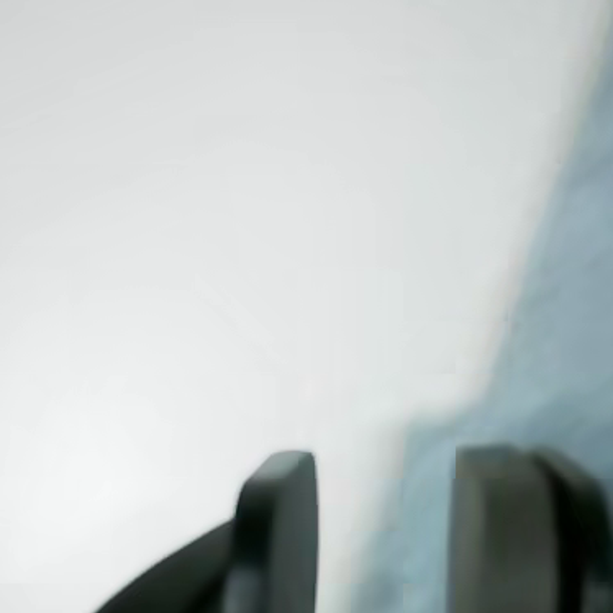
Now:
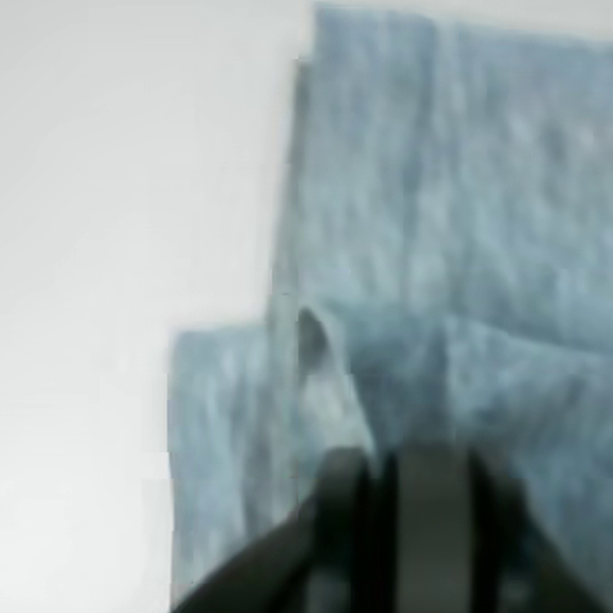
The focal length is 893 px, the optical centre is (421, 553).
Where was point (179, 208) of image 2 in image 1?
[413, 211]
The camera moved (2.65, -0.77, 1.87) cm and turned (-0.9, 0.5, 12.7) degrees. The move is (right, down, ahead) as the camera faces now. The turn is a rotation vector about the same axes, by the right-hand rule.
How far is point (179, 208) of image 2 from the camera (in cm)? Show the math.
Match in image 1: (413, 211)
Lens distortion: small
With the camera's turn undone = (413, 211) rotated by (0.9, -0.5, -12.7) degrees = (328, 206)
Shift in x = 328 - 179 = 149 px
Pixels from centre = 328 - 421 = -93 px
Depth = (focal length * move right - pixels from centre * move ahead) / shift = (893 * 2.65 - (-93) * 1.87) / 149 = (2366.45 - (-173.91)) / 149 = 2540.36 / 149 = 17.0 cm
